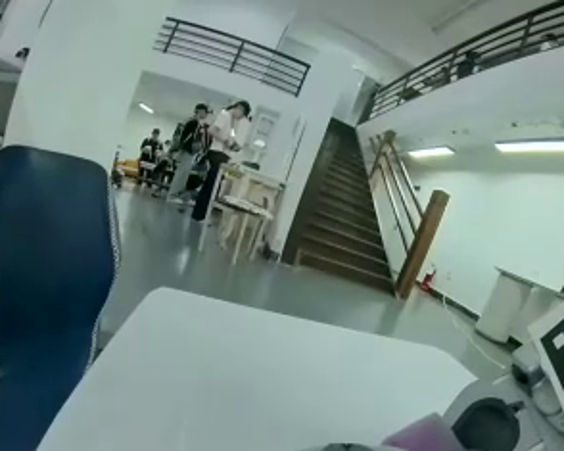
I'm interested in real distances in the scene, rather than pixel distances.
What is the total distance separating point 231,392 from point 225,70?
21.425 ft

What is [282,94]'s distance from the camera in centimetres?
598.5

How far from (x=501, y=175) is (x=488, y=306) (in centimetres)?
186.5

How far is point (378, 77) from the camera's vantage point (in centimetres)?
583.1

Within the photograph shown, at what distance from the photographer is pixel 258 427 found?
0.723 ft

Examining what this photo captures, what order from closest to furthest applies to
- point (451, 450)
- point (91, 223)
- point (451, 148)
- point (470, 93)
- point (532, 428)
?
point (532, 428) → point (451, 450) → point (91, 223) → point (470, 93) → point (451, 148)

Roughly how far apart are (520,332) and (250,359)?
129.03 inches

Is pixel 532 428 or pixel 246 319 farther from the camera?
pixel 246 319

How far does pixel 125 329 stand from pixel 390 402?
344 millimetres

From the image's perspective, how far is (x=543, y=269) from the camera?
7.572 feet

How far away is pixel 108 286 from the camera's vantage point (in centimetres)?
59.3

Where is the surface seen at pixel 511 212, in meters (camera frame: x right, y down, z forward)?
(2.772, -0.314, 2.950)

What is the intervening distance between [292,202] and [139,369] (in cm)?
263.2

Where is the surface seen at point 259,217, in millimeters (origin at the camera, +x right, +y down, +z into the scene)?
(-183, -66, 2481)

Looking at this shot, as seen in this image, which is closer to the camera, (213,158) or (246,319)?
(246,319)

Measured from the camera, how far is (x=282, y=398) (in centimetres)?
27.2

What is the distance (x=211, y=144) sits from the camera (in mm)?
3449

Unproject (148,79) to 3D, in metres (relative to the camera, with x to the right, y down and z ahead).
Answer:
(-2.590, -2.857, 5.542)

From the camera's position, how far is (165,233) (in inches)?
102.98

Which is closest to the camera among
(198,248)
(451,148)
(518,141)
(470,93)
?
(198,248)

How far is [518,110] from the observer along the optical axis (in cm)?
267.6

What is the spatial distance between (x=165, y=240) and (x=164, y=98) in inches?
172.25
